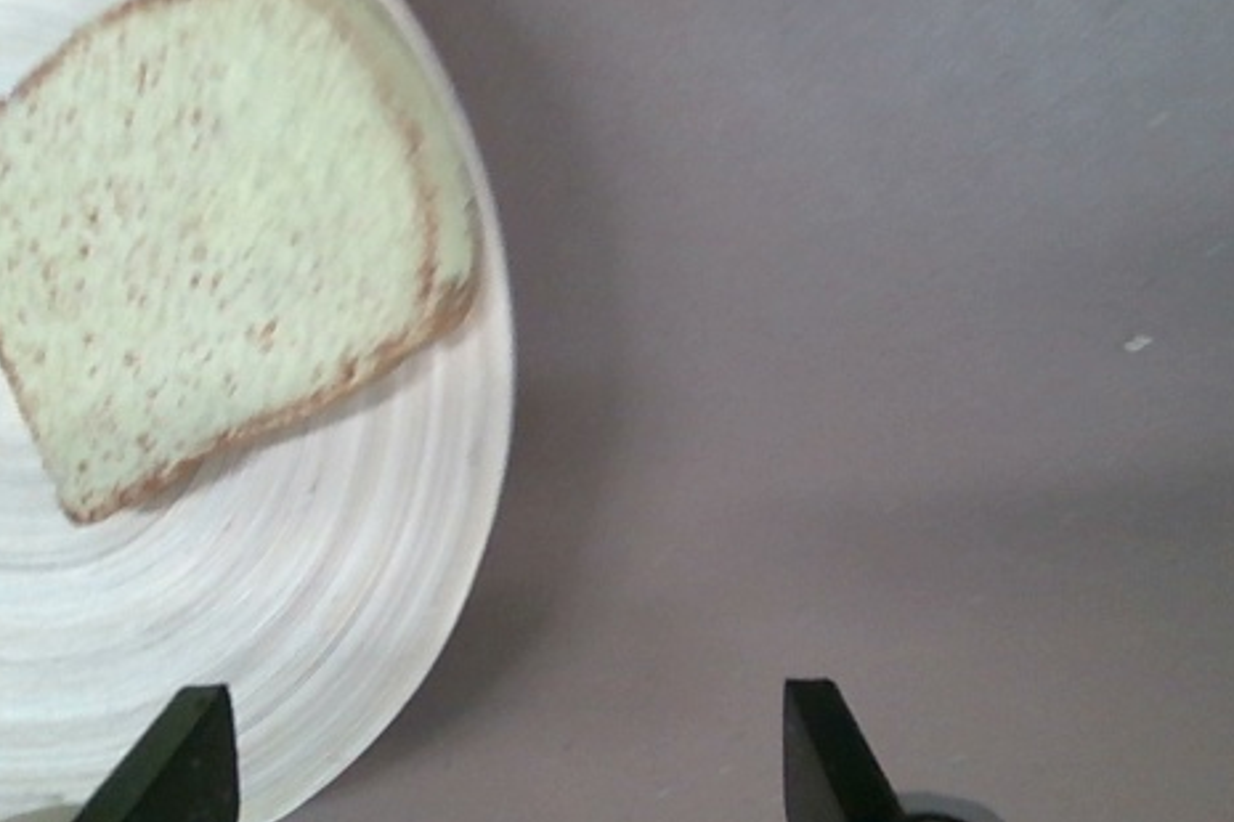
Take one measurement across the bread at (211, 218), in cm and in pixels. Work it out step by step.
Real span ≈ 11.0 cm
Opposite edges: (107, 14), (311, 414)
Span in the image = √((311 − 107)² + (414 − 14)²) = 449 px
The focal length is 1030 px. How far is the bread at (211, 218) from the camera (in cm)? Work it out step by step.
Distance = focal length × real span / span in the image = 1030 × 11.0 / 449 = 25.2 cm
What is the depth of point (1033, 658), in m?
0.291
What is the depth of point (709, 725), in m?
0.302
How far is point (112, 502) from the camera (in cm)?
27.8
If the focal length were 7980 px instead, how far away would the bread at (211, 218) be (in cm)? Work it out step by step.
Distance = focal length × real span / span in the image = 7980 × 11.0 / 449 = 195.5 cm
